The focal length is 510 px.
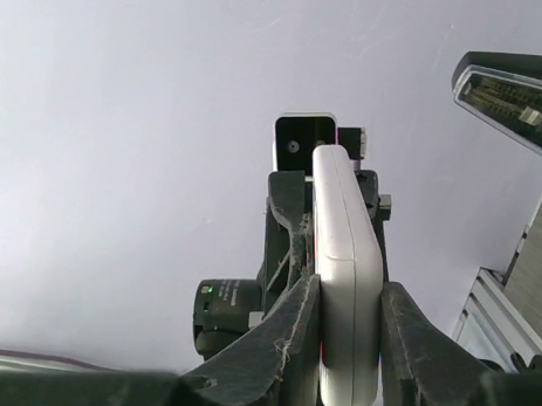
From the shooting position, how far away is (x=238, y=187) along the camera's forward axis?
2.303 ft

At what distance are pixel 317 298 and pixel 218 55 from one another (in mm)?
572

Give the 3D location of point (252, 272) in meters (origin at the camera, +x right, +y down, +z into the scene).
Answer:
(-0.024, 0.099, 0.737)

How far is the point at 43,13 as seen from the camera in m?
0.653

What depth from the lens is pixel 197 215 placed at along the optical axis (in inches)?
28.24

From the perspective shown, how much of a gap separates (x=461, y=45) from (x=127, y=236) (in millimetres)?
514

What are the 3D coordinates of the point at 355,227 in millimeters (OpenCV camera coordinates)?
(23, 7, 137)

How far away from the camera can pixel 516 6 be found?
0.611 meters

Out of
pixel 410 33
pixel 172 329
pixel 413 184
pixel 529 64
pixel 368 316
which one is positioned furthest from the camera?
pixel 172 329

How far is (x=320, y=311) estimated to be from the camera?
125 millimetres

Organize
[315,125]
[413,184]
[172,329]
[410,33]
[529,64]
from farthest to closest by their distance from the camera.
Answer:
[172,329]
[413,184]
[410,33]
[529,64]
[315,125]

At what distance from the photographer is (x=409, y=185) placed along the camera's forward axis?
0.689m

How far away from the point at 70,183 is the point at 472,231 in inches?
21.76

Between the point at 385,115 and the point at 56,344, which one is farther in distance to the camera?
the point at 56,344

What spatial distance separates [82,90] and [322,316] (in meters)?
0.621

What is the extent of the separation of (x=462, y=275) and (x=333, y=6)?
0.421 metres

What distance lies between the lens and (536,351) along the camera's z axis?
53.1 cm

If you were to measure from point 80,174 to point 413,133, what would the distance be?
17.31 inches

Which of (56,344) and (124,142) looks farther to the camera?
(56,344)

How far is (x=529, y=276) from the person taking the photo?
0.590 meters

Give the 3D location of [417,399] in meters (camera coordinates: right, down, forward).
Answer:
(0.018, 0.025, 0.060)

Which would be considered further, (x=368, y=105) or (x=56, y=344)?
(x=56, y=344)

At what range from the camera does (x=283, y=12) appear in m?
0.634
